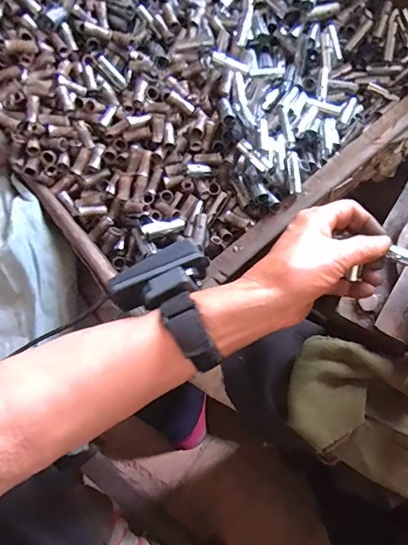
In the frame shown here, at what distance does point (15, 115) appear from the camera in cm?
43.0

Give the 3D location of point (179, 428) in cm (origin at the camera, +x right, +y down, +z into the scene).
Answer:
(-3.3, 25.9, 69.3)

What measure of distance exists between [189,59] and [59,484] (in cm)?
46.5

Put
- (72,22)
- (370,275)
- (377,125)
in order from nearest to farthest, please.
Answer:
(370,275)
(377,125)
(72,22)

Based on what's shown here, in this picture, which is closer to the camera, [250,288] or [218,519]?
[250,288]

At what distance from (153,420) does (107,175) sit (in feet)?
1.40

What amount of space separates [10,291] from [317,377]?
284mm

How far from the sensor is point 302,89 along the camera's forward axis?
427 millimetres

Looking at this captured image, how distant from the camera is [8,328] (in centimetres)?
39.9

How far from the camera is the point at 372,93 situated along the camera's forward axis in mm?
428

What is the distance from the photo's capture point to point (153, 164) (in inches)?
16.02

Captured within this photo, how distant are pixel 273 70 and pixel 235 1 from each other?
0.11m

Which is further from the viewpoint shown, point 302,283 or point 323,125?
point 323,125

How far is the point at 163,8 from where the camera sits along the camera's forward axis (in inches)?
17.09

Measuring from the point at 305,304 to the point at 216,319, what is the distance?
0.07 metres

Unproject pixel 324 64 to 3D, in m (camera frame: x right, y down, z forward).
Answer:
(0.131, -0.218, 0.424)

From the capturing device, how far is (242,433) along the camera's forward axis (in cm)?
75.1

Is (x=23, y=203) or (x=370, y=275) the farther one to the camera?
(x=23, y=203)

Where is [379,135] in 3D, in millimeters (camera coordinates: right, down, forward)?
(173, -132, 379)

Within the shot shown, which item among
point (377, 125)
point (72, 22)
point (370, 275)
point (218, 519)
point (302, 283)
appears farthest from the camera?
point (218, 519)

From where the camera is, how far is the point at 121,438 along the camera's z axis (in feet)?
2.60

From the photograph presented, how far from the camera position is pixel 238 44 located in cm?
42.6

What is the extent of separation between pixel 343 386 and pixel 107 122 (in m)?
0.34
